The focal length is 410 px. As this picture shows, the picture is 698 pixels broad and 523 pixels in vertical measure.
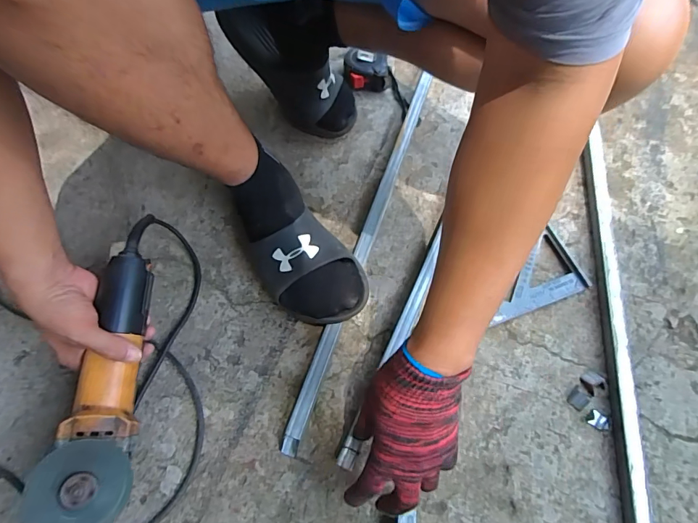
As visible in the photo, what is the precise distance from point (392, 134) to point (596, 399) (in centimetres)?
48.1

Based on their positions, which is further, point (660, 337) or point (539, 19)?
point (660, 337)

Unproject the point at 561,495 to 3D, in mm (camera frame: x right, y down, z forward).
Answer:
(236, 260, 448)

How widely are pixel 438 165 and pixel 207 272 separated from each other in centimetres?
39.2

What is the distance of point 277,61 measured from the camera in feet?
2.103

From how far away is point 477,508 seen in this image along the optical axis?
44.5cm

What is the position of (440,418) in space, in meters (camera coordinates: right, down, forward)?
(0.083, 0.142, 0.367)

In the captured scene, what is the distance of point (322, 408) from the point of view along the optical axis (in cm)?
49.2

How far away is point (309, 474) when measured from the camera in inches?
18.14

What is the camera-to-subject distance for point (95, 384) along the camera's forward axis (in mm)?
427

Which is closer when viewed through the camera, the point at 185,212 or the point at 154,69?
the point at 154,69

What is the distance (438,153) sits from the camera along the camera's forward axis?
2.178 feet

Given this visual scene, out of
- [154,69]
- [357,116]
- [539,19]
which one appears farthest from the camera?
[357,116]

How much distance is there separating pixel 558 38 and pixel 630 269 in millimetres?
463

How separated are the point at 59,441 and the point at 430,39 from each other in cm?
54.9

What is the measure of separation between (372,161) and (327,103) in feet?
0.386

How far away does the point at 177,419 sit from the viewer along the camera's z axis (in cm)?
48.8

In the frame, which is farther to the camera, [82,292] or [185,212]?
[185,212]

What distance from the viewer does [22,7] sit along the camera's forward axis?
0.191 metres

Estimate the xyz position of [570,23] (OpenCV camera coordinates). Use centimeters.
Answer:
(12.3, -13.2, 22.3)

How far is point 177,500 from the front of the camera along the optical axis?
449 mm

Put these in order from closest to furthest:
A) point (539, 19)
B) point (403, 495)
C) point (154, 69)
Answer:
1. point (539, 19)
2. point (154, 69)
3. point (403, 495)

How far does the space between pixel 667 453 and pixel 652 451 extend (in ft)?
0.054
